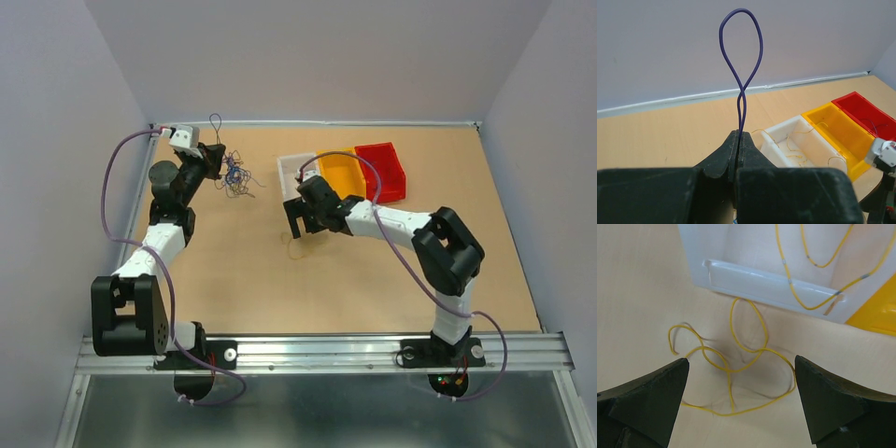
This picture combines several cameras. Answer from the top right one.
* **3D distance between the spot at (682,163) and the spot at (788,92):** 16 inches
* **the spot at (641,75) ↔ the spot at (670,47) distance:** 4 inches
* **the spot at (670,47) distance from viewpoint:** 16 inches
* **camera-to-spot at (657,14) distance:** 14 inches
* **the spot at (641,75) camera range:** 17 inches
